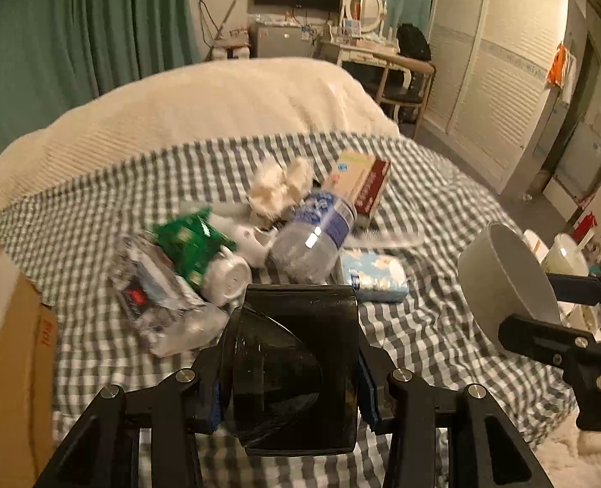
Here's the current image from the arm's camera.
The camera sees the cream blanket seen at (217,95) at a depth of forty-three centimetres.
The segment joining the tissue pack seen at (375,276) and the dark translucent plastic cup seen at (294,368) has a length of eighteen centimetres.
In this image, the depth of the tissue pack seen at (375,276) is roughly twenty-four centimetres.
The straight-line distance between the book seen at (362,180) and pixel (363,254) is ten centimetres.
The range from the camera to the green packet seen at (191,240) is twenty-one centimetres.
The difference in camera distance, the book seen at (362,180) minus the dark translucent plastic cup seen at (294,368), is twenty-three centimetres.
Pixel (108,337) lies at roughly nineteen centimetres from the camera.
